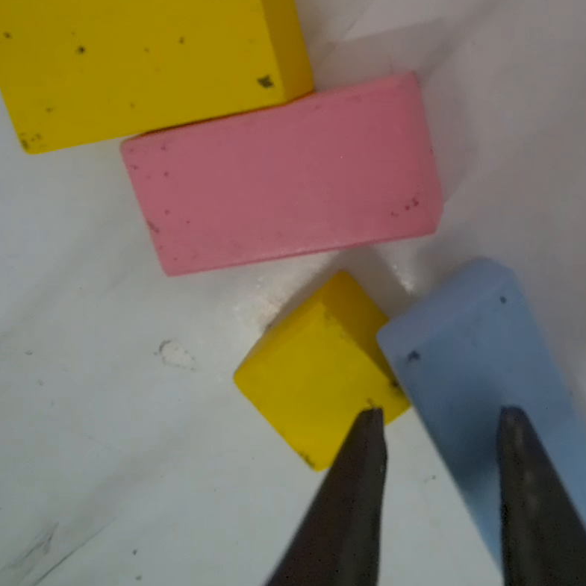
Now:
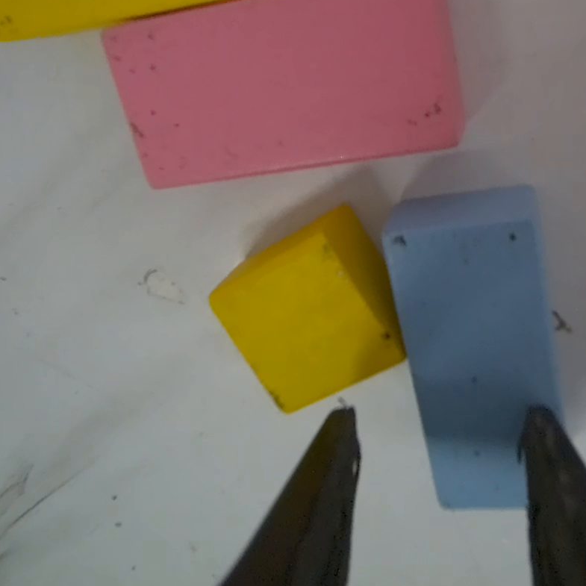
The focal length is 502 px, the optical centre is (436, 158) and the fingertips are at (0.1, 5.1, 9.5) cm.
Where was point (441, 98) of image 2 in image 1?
[419, 193]
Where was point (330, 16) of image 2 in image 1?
[320, 127]
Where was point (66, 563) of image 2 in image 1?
out of view
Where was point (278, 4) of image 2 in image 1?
[274, 118]
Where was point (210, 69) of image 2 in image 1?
[216, 174]
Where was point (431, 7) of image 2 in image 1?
[407, 115]
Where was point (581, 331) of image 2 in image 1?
[562, 381]
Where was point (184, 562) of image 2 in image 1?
out of view
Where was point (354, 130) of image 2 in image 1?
[344, 221]
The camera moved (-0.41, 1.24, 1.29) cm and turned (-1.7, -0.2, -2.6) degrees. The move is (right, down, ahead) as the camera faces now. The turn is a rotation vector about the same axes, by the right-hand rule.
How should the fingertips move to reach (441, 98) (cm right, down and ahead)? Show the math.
In image 1: (419, 193)
Lens distortion: small, but non-square pixels can throw off triangulation
Depth by eye ≈ 8.3 cm
Right of the camera = (x − centre x) × depth ÷ focal length = (441 − 436) × 8.3 ÷ 502 = 0.1 cm
Down from the camera = (y − centre y) × depth ÷ focal length = (98 − 158) × 8.3 ÷ 502 = -1.0 cm
From the fingertips = (right, down, depth) − fingertips = (0.1, -1.0, 8.3) − (0.1, 5.1, 9.5) = (0.0, -6.1, -1.2) cm
Between the fingers? no
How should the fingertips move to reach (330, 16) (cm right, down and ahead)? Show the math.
In image 1: (320, 127)
Lens distortion: small
Without the rotation = (320, 127) rotated by (1.7, 0.2, 2.6) degrees = (323, 107)
Shift in y = 107 − 16 = 91 px
Pixels from centre = 107 − 158 = -51 px
Depth = (focal length × move down − pixels from centre × move ahead) ÷ shift = (502 × 1.24 − (-51) × 1.29) ÷ 91 = (622.48 − (-65.79)) ÷ 91 = 688.27 ÷ 91 = 7.6 cm
Right of the camera = (x − centre x) × depth ÷ focal length = (330 − 436) × 7.6 ÷ 502 = -1.6 cm
Down from the camera = (y − centre y) × depth ÷ focal length = (16 − 158) × 7.6 ÷ 502 = -2.1 cm
From the fingertips = (right, down, depth) − fingertips = (-1.6, -2.1, 7.6) − (0.1, 5.1, 9.5) = (-1.7, -7.2, -1.9) cm
Between the fingers? no
